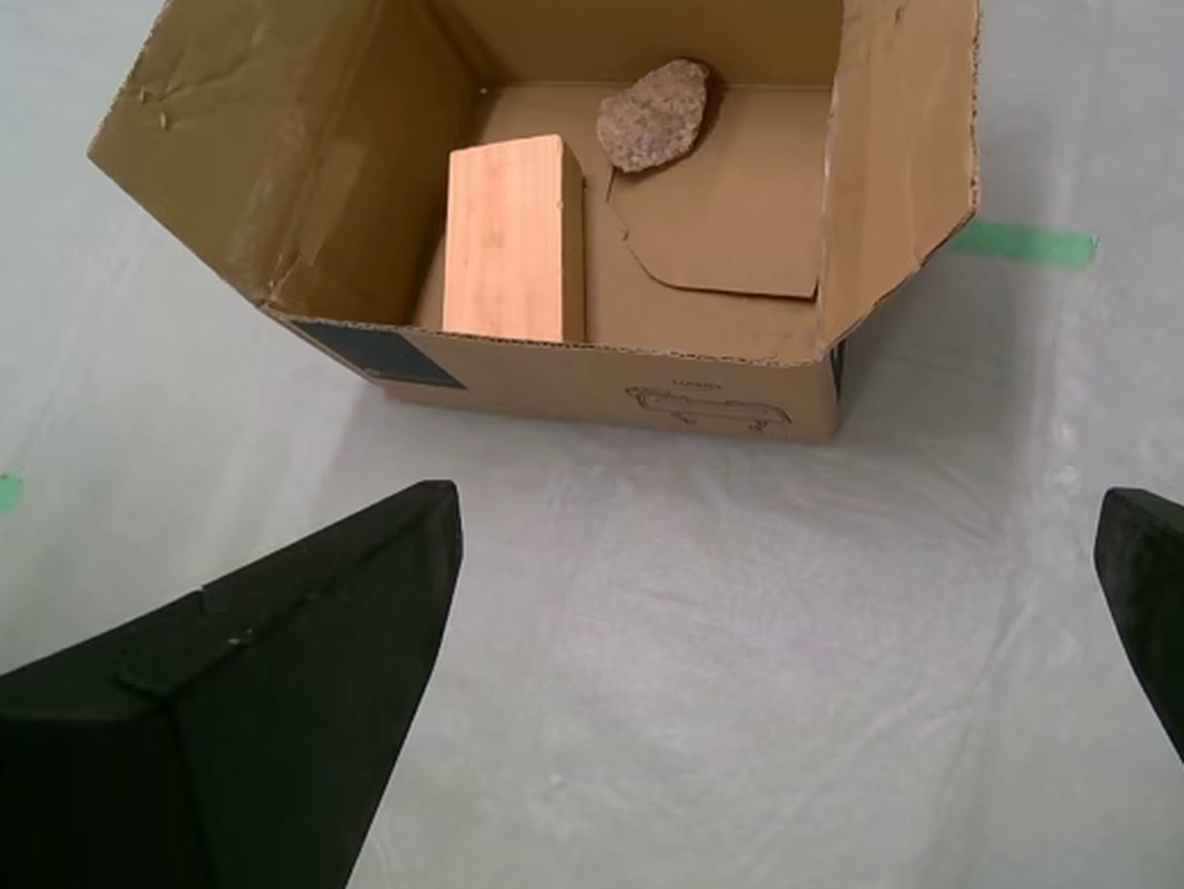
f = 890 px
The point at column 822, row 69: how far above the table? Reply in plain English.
The point at column 822, row 69 is 21 millimeters above the table.

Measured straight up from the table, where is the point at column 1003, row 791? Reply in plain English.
The point at column 1003, row 791 is 0 millimeters above the table.

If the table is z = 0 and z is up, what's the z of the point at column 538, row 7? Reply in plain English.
Relative to the table, the height of the point at column 538, row 7 is 62 millimeters.

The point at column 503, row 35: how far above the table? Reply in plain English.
Measured up from the table, the point at column 503, row 35 is at 42 millimeters.

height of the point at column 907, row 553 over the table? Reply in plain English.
Measured up from the table, the point at column 907, row 553 is at 0 millimeters.

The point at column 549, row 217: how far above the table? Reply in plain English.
Measured up from the table, the point at column 549, row 217 is at 42 millimeters.

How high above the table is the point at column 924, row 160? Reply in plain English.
Measured up from the table, the point at column 924, row 160 is at 147 millimeters.

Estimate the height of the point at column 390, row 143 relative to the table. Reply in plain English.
Relative to the table, the height of the point at column 390, row 143 is 58 millimeters.

